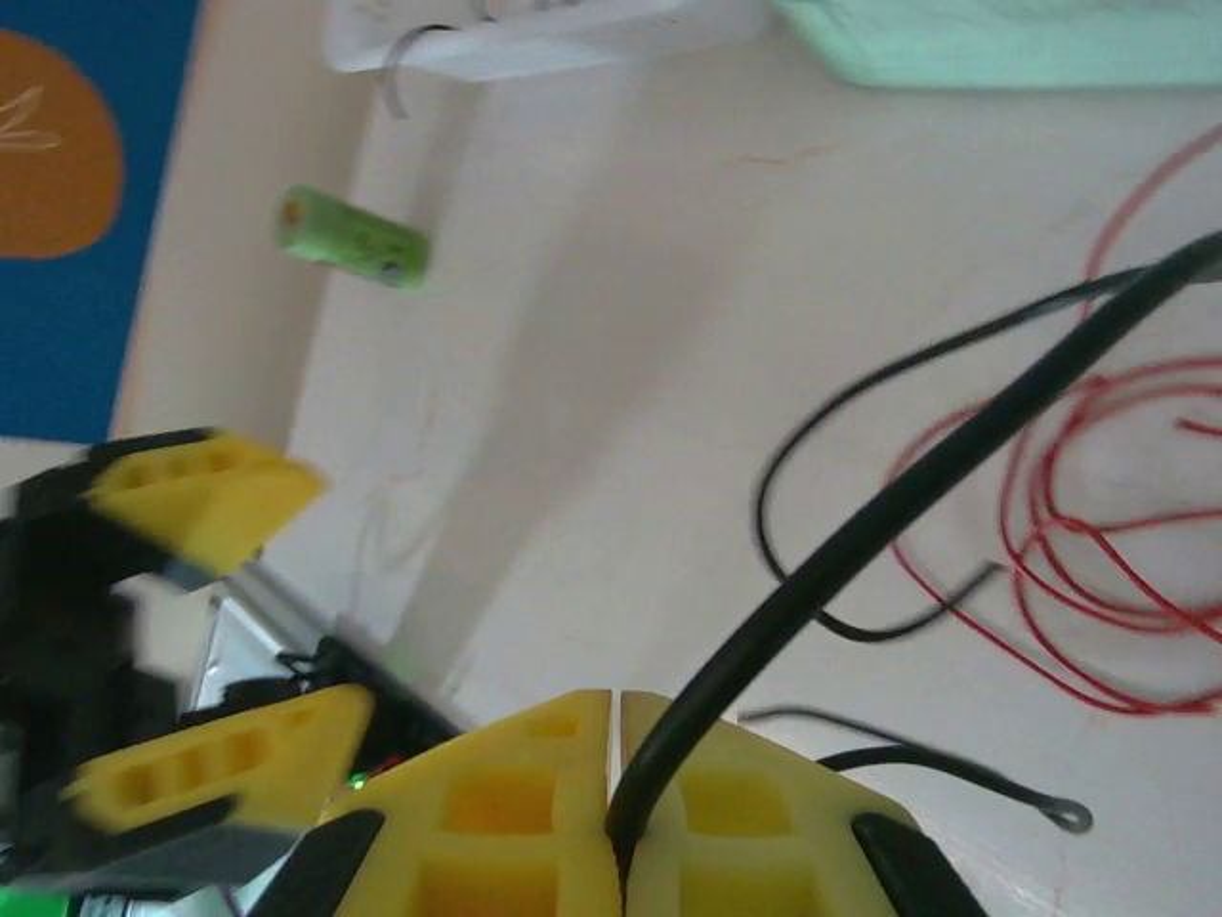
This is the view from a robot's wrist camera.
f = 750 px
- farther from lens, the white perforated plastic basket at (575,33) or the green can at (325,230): green can
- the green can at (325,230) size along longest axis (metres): 0.112
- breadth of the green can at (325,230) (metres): 0.044
